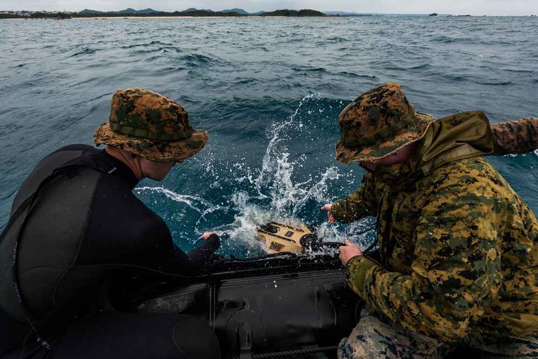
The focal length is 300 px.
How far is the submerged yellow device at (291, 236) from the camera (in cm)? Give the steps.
Edges: (256, 237), (318, 238)
True size ≈ 33.8 cm
Size in the image = √((318 - 256)² + (238 - 237)²) = 62 px
Depth = focal length · true size / size in the image = 300 · 33.8 / 62 = 163.5 cm
